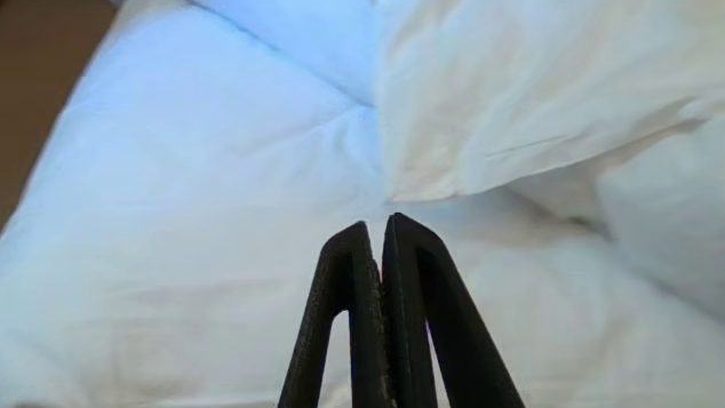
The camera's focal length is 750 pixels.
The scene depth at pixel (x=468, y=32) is 22 inches.
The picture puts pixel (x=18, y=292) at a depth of 18 inches.
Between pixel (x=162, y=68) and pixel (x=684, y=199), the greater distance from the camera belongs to pixel (x=162, y=68).
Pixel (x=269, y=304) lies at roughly 18 inches from the camera.
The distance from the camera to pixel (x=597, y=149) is 19 inches.
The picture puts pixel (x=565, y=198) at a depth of 20 inches.
